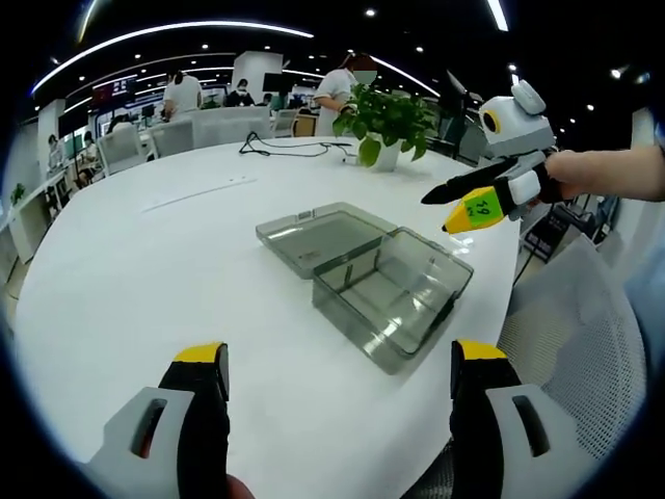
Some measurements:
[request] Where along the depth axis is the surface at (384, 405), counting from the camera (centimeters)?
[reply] around 14.2 cm
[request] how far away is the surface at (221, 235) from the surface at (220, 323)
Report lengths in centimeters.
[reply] around 16.0 cm
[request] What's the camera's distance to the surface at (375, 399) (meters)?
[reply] around 0.147 m
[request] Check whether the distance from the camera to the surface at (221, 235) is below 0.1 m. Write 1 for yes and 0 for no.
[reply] 0
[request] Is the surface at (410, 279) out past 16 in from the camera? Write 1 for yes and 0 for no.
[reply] 0
